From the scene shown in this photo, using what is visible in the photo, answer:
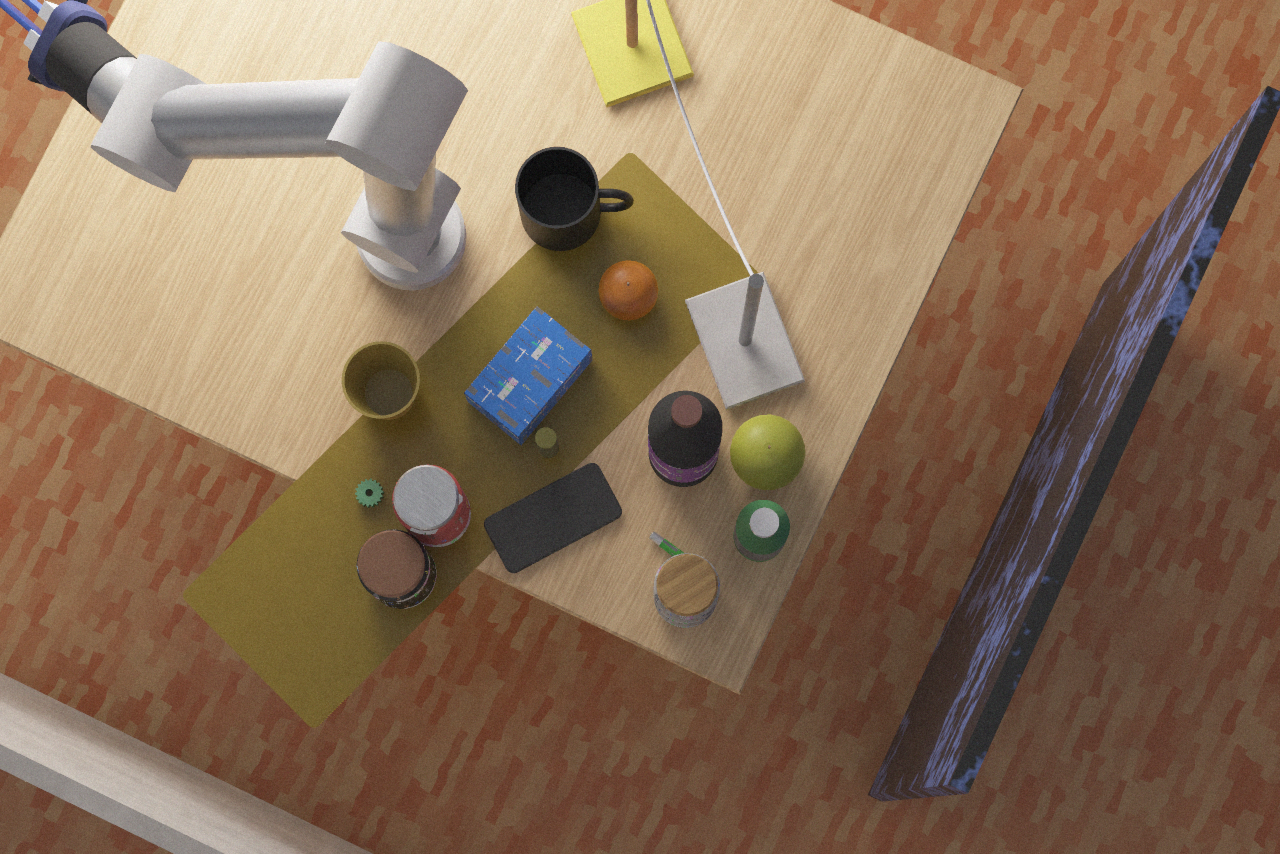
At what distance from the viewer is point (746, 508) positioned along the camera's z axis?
2.795 m

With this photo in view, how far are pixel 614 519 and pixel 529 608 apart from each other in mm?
697

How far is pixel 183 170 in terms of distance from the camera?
8.320 feet

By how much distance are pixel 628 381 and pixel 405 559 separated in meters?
0.335

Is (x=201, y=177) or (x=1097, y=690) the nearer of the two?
(x=201, y=177)

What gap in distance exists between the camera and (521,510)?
9.470 feet

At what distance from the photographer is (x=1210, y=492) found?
357.5 cm

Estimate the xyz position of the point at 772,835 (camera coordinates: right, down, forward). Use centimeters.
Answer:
(17.4, 53.7, 351.2)

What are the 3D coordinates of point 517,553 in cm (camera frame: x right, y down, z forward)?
(-13.2, 13.6, 288.0)

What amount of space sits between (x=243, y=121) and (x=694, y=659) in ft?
2.642

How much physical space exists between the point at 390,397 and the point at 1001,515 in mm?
946

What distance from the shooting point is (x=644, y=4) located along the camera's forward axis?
116.64 inches

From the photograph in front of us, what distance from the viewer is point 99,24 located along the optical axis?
8.624 feet

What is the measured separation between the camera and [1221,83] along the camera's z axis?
365.8cm

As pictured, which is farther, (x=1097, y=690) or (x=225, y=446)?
(x=1097, y=690)

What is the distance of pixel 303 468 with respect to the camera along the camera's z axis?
2.904m

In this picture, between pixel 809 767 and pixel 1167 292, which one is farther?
pixel 809 767
